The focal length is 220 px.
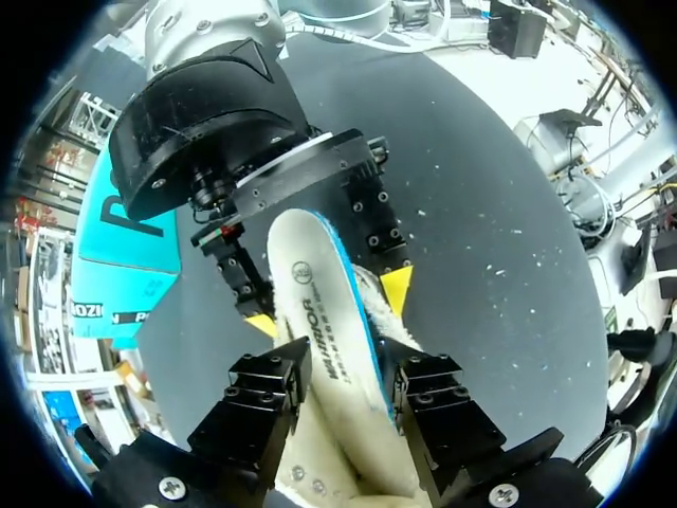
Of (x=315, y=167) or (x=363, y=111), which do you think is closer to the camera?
(x=315, y=167)

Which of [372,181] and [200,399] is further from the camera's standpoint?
[200,399]

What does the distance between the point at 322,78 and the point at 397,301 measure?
0.929 ft

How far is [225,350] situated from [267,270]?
0.104 m

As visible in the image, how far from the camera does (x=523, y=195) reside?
0.455 ft

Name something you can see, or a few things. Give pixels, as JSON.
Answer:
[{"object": "insole", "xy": [317, 319]}]

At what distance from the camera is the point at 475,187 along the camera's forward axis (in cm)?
15.2

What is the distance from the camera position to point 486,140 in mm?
153

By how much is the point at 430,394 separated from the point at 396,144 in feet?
0.617

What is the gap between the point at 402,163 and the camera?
17.3 cm

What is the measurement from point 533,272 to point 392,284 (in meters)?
0.121

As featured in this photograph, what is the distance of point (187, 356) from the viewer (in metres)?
0.220

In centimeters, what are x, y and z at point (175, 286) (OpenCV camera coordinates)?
(-23.4, 3.6, 24.2)

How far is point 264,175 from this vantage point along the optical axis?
0.321 ft

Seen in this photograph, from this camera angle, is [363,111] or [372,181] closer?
[372,181]

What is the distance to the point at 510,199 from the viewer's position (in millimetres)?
142

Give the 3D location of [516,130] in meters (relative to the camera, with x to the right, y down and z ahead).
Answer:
(0.171, -0.129, 0.144)

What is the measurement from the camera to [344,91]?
0.673 ft
